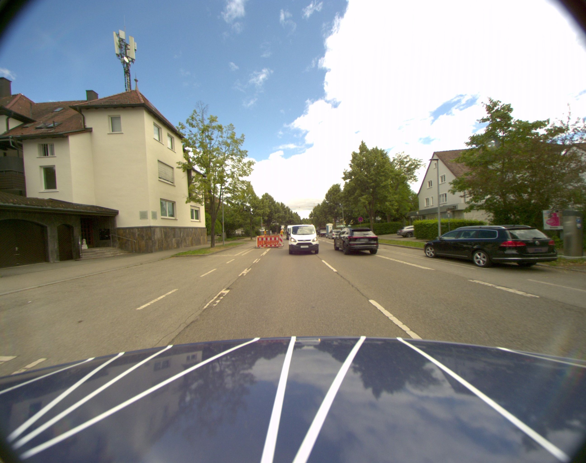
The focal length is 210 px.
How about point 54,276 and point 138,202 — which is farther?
point 138,202

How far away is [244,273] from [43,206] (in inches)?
487

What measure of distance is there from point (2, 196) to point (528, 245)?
82.1 ft

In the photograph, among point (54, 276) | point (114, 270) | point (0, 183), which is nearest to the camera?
point (54, 276)

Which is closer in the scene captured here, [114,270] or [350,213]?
[114,270]

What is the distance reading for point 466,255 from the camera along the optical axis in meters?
8.01

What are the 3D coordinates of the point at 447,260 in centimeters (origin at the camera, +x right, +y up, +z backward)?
(752, -130, -1008)

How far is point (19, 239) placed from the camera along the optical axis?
11037mm

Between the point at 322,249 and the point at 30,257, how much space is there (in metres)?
18.1

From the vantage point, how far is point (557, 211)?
10.1 metres

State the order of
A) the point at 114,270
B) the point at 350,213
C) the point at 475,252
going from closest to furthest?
the point at 475,252 → the point at 114,270 → the point at 350,213

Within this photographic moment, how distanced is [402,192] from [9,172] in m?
43.3

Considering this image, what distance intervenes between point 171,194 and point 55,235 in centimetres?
759

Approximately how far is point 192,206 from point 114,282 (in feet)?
52.6

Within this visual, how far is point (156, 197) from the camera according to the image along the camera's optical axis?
16.0 m

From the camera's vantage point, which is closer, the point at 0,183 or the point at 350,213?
the point at 0,183

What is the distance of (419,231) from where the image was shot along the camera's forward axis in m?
21.7

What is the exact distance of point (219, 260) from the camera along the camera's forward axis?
41.3 feet

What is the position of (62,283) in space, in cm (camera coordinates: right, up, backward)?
(-825, -177, -732)

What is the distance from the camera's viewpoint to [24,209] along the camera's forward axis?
9.94 metres

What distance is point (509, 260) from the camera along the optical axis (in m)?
6.53

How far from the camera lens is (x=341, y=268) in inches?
349

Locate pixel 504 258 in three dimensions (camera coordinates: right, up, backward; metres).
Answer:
(6.81, -0.80, -6.66)
